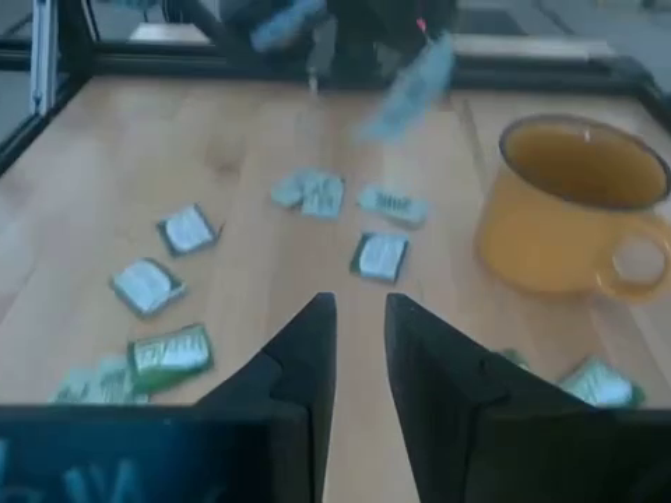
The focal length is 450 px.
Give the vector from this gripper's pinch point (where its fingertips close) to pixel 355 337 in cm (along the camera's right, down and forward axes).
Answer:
(0.8, 4.1, 20.6)

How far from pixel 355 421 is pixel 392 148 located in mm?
307

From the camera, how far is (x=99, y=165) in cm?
44.3

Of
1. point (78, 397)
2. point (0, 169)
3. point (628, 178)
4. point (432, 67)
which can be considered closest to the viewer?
point (432, 67)

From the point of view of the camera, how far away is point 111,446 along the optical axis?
3.3 cm

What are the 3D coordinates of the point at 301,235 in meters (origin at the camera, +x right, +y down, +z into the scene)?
(-0.030, -0.014, 0.386)

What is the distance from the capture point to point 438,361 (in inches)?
2.96

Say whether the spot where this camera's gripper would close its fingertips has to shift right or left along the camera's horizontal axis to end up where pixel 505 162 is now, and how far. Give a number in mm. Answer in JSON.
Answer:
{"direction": "right", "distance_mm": 111}

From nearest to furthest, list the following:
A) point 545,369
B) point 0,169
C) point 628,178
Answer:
point 545,369, point 628,178, point 0,169

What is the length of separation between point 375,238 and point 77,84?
44.8cm

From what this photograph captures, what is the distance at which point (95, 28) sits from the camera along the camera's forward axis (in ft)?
1.864

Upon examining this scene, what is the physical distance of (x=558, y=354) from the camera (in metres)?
0.315

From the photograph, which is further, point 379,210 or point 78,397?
point 379,210

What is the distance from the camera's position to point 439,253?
0.380 meters

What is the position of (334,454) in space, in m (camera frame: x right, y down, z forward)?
(-0.001, 0.116, 0.257)

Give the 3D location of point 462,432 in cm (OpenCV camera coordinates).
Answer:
(1.9, 2.7, 6.7)

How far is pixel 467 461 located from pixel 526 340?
283 mm

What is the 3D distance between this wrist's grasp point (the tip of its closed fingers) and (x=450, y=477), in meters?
0.043

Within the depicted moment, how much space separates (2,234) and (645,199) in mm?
488

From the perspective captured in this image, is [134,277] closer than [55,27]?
Yes

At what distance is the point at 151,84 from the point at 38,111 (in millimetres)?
137

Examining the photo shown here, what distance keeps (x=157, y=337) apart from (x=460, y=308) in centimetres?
21.7

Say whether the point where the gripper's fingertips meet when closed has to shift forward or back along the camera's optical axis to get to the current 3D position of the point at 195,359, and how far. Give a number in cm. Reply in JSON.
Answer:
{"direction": "forward", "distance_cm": 18.2}

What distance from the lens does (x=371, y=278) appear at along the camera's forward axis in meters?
0.356

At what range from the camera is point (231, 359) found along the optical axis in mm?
296

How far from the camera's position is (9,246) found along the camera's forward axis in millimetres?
354
